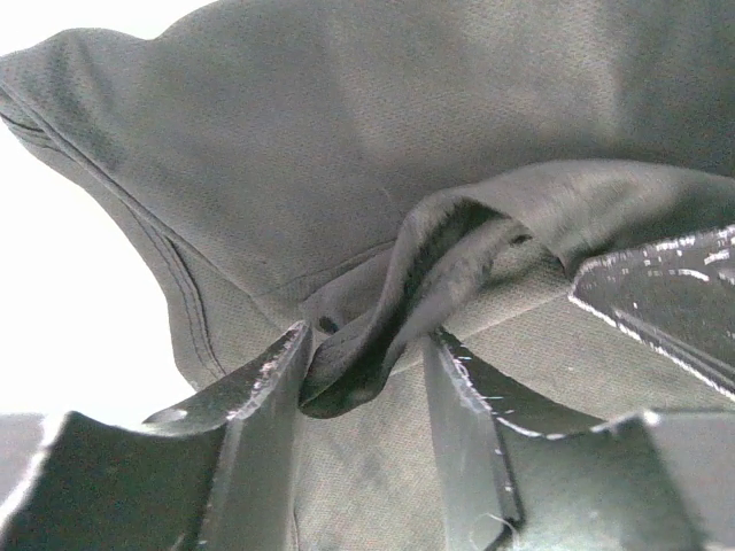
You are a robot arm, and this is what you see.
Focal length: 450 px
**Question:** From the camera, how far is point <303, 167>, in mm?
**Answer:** 144 mm.

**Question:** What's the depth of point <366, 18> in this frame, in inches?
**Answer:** It's roughly 5.0 in from the lens.

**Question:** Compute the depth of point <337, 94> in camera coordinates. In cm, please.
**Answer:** The depth is 13.6 cm.

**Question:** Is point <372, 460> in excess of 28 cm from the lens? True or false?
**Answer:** false

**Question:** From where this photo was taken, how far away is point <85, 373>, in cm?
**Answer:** The depth is 18.6 cm.

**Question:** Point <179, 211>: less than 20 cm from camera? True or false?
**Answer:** true

